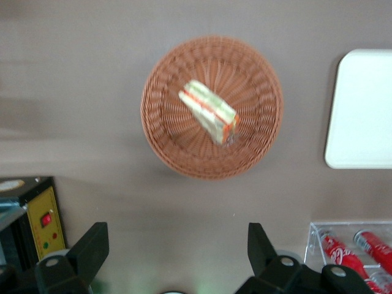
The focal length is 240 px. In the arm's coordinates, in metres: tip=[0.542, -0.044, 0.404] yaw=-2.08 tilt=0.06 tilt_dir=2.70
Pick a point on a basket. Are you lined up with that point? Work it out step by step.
Basket: at (250, 88)
Where the gripper would land: (190, 134)
Error right in the image ≈ 0.132 m
Error up in the image ≈ 0.099 m
Image right, in the arm's axes = (cos(yaw), sin(yaw)) = (cos(-2.08), sin(-2.08)) = (-0.487, -0.873)
Image up, in the arm's axes = (-sin(yaw), cos(yaw)) = (0.873, -0.487)
Move = error right × image right + error up × image up = 0.132 × (-0.487, -0.873) + 0.099 × (0.873, -0.487) = (0.022, -0.163) m
New position = tip + move = (0.542, -0.044) + (0.022, -0.163) = (0.564, -0.207) m
Length of the move = √(0.022² + (-0.163)²) = 0.164 m
Lined up (within 0.02 m)? 0.164 ≥ 0.02, so no
